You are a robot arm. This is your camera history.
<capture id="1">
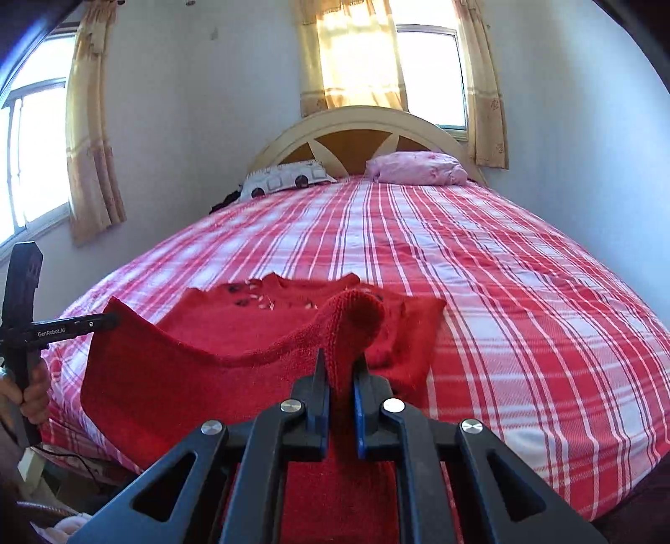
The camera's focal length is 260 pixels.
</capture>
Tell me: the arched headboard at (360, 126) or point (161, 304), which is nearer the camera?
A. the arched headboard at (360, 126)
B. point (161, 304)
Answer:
B
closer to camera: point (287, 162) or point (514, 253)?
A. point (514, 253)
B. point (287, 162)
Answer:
A
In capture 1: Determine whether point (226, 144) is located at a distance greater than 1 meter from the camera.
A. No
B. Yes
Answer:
B
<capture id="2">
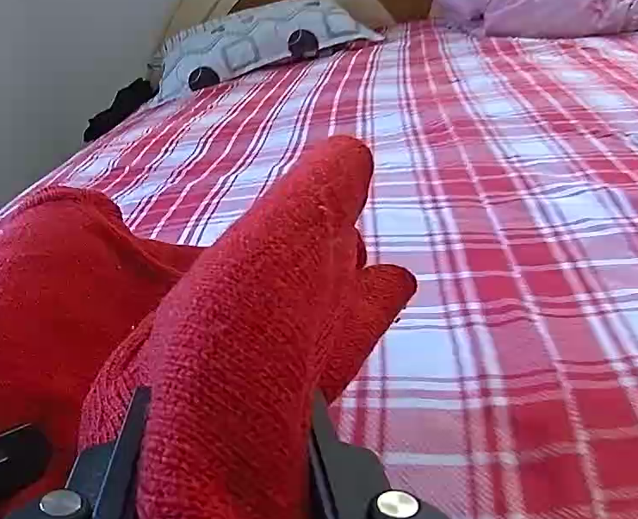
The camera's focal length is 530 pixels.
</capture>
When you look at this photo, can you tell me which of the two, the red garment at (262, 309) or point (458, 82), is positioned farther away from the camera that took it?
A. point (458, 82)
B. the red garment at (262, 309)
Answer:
A
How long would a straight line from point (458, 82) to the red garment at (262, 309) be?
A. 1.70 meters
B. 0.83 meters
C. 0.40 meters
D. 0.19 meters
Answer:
B
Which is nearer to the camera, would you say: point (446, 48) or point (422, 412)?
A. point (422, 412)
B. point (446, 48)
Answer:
A
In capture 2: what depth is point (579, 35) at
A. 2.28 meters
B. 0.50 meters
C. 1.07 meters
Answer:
C
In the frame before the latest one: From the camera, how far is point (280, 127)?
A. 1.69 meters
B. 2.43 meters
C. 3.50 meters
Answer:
A
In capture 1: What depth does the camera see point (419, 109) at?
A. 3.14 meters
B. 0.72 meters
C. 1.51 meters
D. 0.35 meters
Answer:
C
